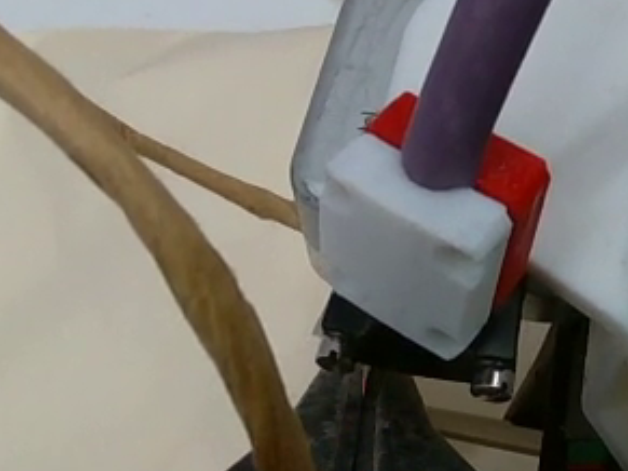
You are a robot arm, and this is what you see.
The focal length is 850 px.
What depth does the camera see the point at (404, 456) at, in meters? ~0.094 meters
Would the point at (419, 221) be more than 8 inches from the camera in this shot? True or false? false
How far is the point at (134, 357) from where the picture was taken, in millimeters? ~367 millimeters
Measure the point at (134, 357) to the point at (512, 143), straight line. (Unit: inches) ~11.8 inches
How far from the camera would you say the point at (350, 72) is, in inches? ~4.4 inches
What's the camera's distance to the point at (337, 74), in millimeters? ~112 millimeters
